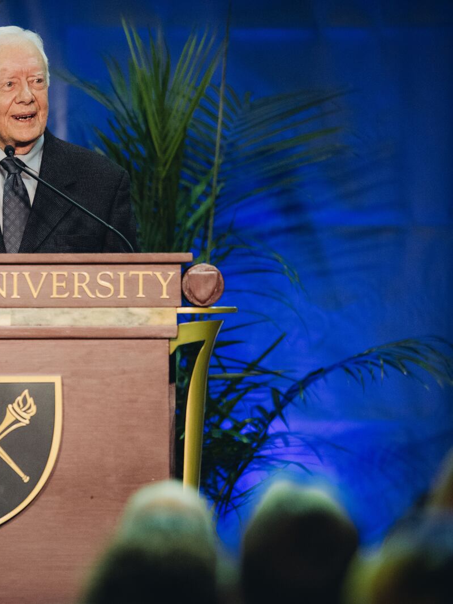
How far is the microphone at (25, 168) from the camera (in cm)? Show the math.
Opposite edges: (4, 150), (133, 252)
True size across the view: about 34.0 cm
Apparent size = sqrt((133 - 4)^2 + (252 - 150)^2) = 164 px
Focal length: about 5250 px
Distance = focal length * true size / apparent size = 5250 * 34.0 / 164 = 1088.4 cm
